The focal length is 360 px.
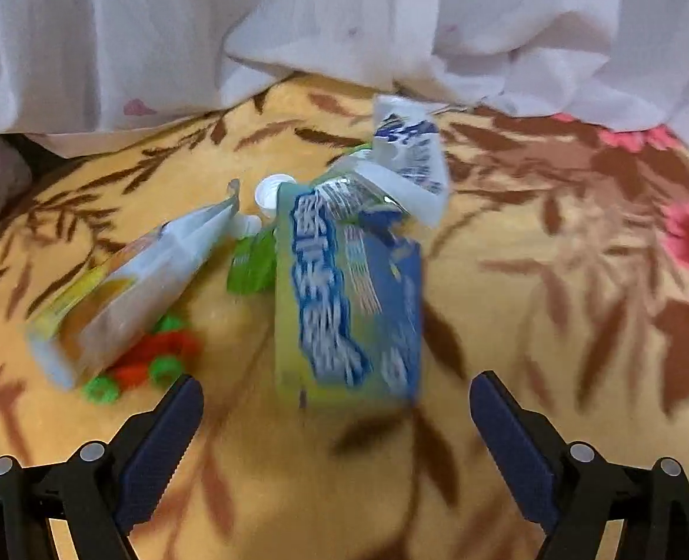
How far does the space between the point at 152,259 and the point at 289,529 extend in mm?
134

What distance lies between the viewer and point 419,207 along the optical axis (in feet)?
0.492

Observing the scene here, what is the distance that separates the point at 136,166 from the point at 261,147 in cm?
13.8

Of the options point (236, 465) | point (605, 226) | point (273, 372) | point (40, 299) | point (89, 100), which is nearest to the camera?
point (236, 465)

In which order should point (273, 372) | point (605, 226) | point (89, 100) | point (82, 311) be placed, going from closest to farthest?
point (82, 311)
point (273, 372)
point (605, 226)
point (89, 100)

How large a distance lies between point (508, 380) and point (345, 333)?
9.9 centimetres

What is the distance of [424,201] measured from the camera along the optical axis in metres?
0.153

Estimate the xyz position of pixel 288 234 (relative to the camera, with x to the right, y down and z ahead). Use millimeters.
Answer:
(-21, -17, 132)

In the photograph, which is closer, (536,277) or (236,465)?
(236,465)

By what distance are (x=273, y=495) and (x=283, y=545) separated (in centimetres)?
2.4

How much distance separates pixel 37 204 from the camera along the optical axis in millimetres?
280

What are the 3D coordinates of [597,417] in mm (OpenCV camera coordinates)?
(137, 74, 150)

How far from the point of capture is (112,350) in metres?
0.127

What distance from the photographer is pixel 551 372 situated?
0.551 feet

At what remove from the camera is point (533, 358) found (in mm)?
173

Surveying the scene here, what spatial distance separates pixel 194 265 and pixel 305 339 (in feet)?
0.266

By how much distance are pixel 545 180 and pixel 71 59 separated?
451mm

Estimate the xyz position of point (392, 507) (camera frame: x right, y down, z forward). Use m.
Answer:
(0.021, 0.098, 0.133)

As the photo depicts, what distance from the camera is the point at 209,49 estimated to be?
28.4 centimetres

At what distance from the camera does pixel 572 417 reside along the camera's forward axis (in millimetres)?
152

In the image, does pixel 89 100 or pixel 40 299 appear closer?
pixel 40 299

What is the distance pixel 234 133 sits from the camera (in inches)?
12.85

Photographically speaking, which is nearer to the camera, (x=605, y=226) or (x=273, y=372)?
(x=273, y=372)
